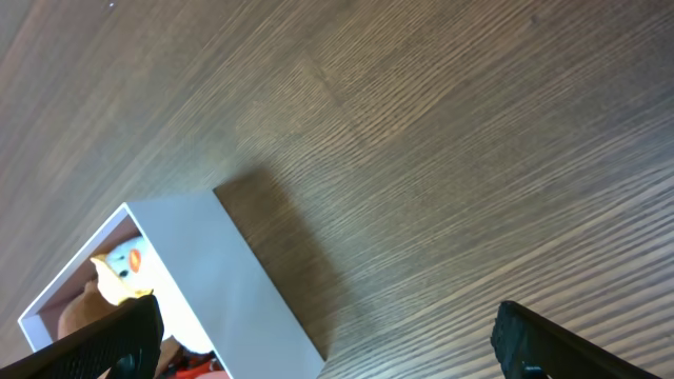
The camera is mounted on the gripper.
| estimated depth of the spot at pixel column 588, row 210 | 22.0 cm. |
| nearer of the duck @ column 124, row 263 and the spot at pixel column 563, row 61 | The spot at pixel column 563, row 61. |
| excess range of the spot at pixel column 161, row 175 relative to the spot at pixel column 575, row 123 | 12.5 cm. |
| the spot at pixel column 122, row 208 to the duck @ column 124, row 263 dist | 5.7 cm. |
